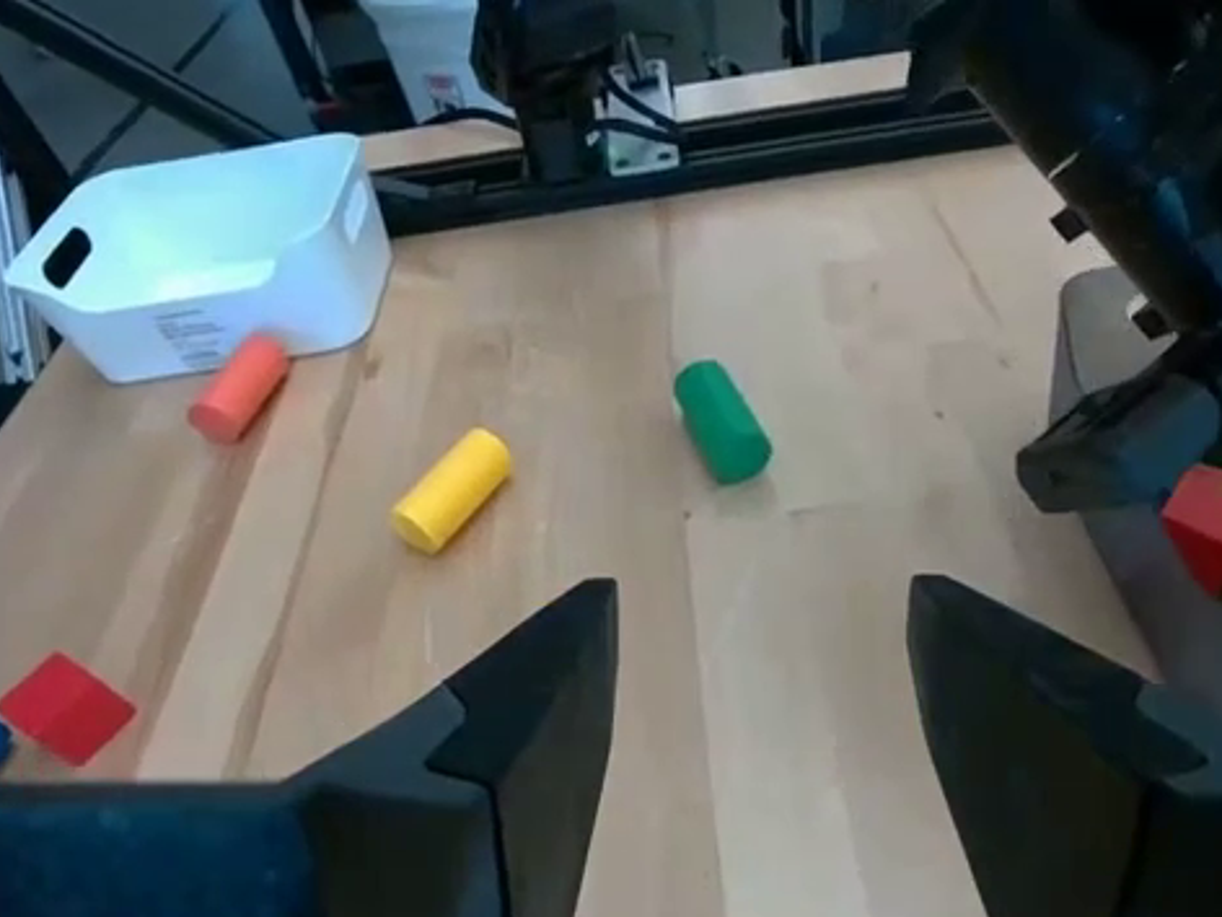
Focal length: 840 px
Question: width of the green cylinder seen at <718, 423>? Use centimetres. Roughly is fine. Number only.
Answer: 3

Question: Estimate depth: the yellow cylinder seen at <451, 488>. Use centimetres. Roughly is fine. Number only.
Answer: 40

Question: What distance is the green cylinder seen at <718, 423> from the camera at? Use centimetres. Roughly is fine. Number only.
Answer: 40

